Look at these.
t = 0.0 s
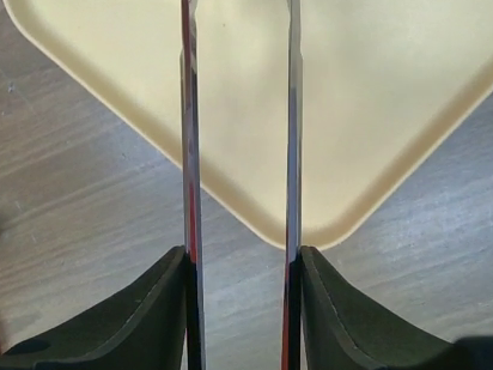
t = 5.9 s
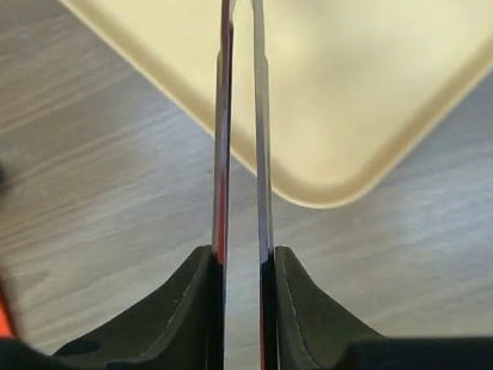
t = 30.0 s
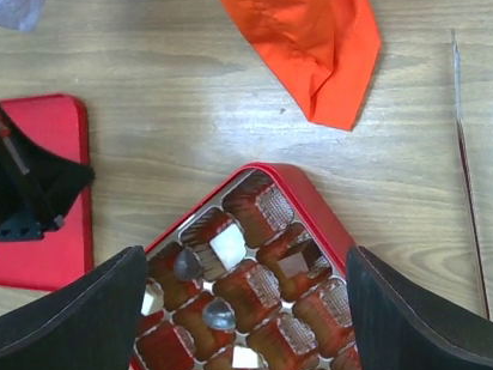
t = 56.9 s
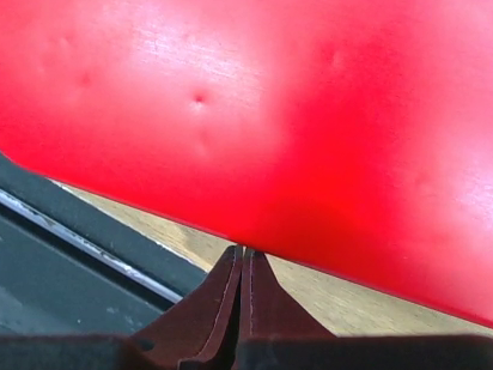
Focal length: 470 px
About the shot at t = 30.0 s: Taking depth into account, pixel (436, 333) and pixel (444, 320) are 0.3 inches apart.
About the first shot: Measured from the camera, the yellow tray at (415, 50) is 8.7 inches away.
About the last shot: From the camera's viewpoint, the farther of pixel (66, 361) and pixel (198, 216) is pixel (198, 216).
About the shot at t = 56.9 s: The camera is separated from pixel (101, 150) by 5.1 inches.
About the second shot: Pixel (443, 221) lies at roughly 9.1 inches from the camera.
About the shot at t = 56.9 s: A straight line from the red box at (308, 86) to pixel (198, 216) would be 1.8 inches long.
